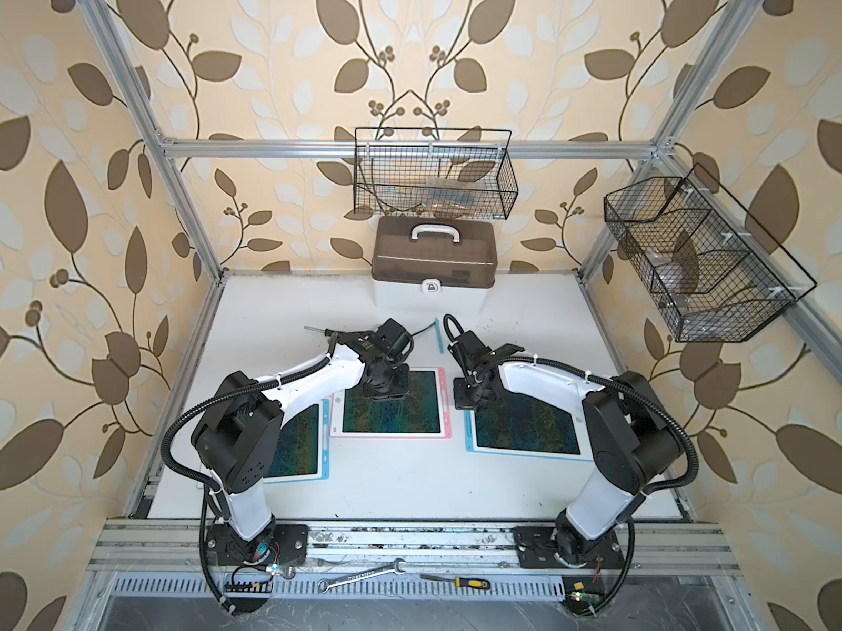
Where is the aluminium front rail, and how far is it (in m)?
(653, 546), 0.774 m
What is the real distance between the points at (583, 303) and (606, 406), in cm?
77.0
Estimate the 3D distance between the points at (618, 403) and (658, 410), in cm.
7.8
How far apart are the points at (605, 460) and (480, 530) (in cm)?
39.2
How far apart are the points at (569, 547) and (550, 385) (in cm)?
31.0
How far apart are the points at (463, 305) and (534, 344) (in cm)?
21.9
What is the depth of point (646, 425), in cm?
50.5
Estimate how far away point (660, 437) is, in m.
0.488
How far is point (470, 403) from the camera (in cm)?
84.0
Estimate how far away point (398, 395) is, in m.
0.780
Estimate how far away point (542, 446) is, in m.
0.883
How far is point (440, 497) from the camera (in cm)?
82.0
